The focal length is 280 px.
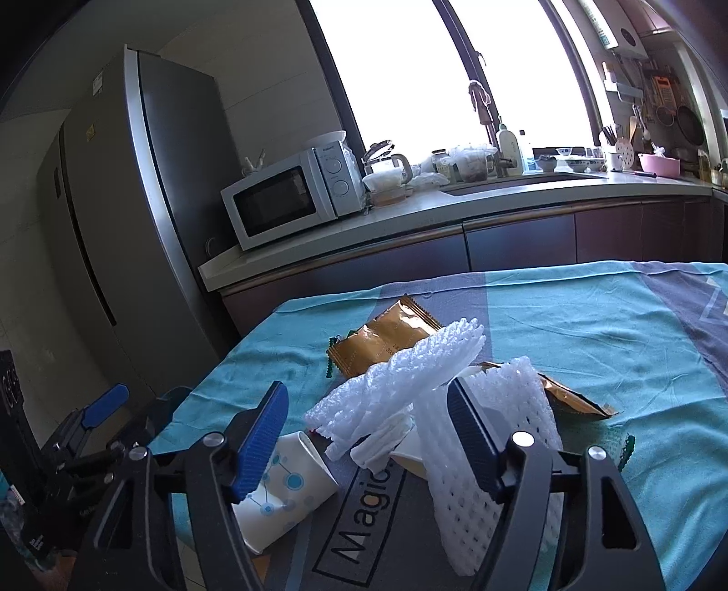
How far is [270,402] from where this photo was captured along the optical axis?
0.321 ft

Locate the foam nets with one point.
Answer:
(401, 378)

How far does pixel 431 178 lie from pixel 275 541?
116.0cm

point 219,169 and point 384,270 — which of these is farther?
point 219,169

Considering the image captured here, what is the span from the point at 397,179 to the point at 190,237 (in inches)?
27.27

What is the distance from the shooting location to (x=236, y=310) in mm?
782

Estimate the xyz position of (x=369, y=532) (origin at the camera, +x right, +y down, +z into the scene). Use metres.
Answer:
(0.002, 0.141, 0.141)

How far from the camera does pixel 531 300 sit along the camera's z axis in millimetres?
310

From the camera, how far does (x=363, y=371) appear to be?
0.24 m

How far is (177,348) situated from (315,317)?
627 millimetres

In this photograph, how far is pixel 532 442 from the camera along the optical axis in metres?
0.07

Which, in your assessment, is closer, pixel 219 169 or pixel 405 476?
pixel 405 476

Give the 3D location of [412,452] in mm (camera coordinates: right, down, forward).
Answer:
(29, 86, 158)

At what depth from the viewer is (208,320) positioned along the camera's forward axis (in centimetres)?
74.7

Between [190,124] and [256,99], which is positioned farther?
[256,99]

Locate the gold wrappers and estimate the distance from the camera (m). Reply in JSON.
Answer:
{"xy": [387, 339], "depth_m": 0.260}

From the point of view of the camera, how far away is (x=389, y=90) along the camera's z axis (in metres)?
0.97

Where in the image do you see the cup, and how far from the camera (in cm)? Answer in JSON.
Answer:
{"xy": [282, 487], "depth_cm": 14.5}

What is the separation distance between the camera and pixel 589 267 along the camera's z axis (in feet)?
1.01

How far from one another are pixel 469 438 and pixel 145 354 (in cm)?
112.6
